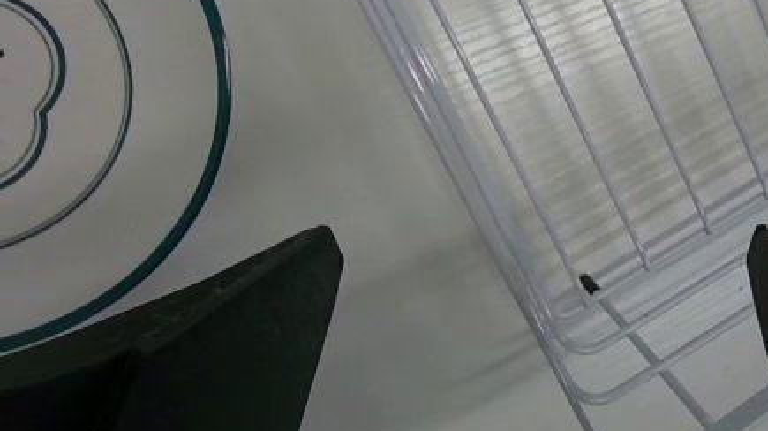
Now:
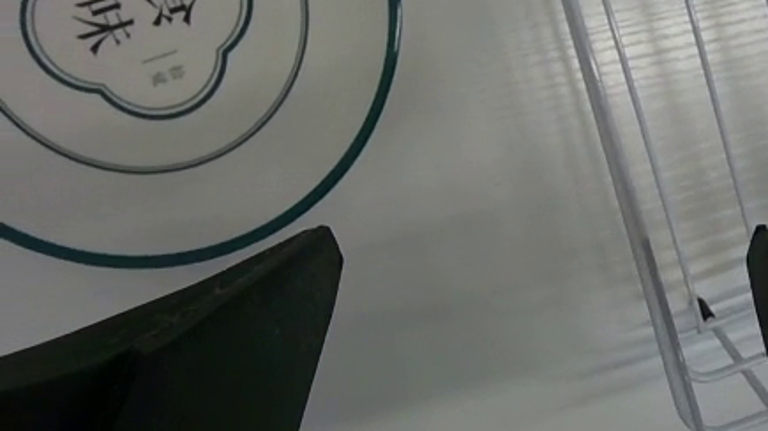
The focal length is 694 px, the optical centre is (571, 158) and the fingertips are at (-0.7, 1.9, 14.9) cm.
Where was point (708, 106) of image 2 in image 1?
[556, 89]
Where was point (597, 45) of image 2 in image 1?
[439, 46]
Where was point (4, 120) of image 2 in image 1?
out of view
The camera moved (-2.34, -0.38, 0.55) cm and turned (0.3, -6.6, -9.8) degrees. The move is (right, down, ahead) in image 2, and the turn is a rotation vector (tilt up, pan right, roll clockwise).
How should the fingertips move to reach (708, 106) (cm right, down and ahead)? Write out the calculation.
In image 1: (556, 89)
Lens distortion: small
Without the rotation = (556, 89) rotated by (-0.3, 6.6, 9.8) degrees = (647, 98)
Disparity in x = 647 - 708 = -61 px
Pixels from centre = 647 - 571 = 76 px
Depth = (focal length × move right - pixels from centre × move ahead) / disparity = (694 × (-2.34) - 76 × 0.55) / (-61) = (-1623.96 - 41.8) / (-61) = -1665.76 / (-61) = 27.3 cm
Right of the camera = (x - centre x) × depth / focal length = (708 - 571) × 27.3 / 694 = 5.4 cm
Down from the camera = (y - centre y) × depth / focal length = (106 - 158) × 27.3 / 694 = -2.0 cm
Offset = (right, down, depth) - fingertips = (5.4, -2.0, 27.3) - (-0.7, 1.9, 14.9) = (6.1, -3.9, 12.4) cm
Between the fingers? no
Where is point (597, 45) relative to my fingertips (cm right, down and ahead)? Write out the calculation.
In image 1: (439, 46)
Lens distortion: small
Without the rotation = (439, 46) rotated by (-0.3, 6.6, 9.8) degrees = (540, 37)
Disparity in x = 540 - 597 = -57 px
Pixels from centre = 540 - 571 = -31 px
Depth = (focal length × move right - pixels from centre × move ahead) / disparity = (694 × (-2.34) - (-31) × 0.55) / (-57) = (-1623.96 - (-17.05)) / (-57) = -1606.91 / (-57) = 28.2 cm
Right of the camera = (x - centre x) × depth / focal length = (597 - 571) × 28.2 / 694 = 1.1 cm
Down from the camera = (y - centre y) × depth / focal length = (45 - 158) × 28.2 / 694 = -4.6 cm
Offset = (right, down, depth) - fingertips = (1.1, -4.6, 28.2) - (-0.7, 1.9, 14.9) = (1.8, -6.5, 13.3) cm
Between the fingers? no
